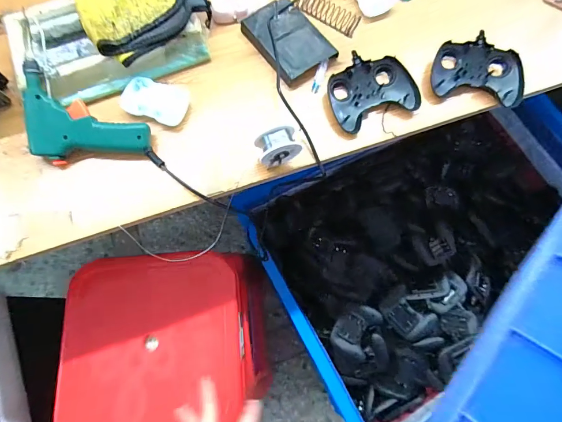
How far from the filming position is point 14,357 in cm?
70.9

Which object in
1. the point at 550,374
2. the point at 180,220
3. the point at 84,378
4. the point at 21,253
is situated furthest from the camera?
the point at 180,220

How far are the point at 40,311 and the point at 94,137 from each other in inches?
28.32

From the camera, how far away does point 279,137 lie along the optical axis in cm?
41.3

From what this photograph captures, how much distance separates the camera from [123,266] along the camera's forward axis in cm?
61.7

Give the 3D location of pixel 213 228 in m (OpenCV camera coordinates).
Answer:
(-0.235, 0.056, 1.173)

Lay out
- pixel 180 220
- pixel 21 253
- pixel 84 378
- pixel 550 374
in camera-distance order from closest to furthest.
pixel 550 374
pixel 21 253
pixel 84 378
pixel 180 220

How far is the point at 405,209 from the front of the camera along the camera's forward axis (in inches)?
35.07

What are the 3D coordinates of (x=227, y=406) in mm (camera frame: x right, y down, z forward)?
(-89, 313, 573)

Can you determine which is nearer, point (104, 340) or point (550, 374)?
point (550, 374)

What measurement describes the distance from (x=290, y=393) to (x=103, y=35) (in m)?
1.03

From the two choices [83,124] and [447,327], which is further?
[447,327]

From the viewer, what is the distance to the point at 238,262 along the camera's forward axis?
716mm

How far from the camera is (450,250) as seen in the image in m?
0.87

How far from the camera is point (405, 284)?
83.6 cm

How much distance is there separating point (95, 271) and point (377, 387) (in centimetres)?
64.7

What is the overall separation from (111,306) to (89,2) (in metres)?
0.48

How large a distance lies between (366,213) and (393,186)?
11.4cm

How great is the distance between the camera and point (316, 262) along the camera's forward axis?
33.12 inches

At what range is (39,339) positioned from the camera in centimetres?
89.0

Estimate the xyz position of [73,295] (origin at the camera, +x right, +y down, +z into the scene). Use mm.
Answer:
(-357, 143, 582)

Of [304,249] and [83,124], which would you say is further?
[304,249]

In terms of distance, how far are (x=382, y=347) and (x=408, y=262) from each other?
200mm
